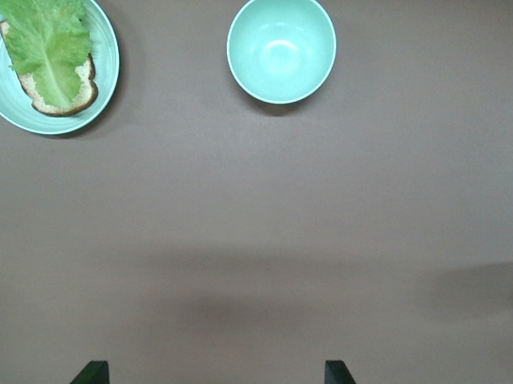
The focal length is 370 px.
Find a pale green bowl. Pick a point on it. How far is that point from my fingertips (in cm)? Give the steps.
Where the fingertips would meet: pixel (218, 368), depth: about 16.4 cm
Pale green bowl: pixel (281, 40), depth: about 48.7 cm
Ahead = object depth - fingertip depth = 48.7 - 16.4 = 32.3 cm
Right of the fingertips: about 6.4 cm
Down from the fingertips: about -31.7 cm
Distance = sqrt(ahead^2 + right^2 + down^2) = sqrt(32.3^2 + 6.4^2 + (-31.7)^2) = 45.7 cm
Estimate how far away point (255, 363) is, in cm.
57.7
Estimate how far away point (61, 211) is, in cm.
54.5
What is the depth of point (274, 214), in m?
0.538
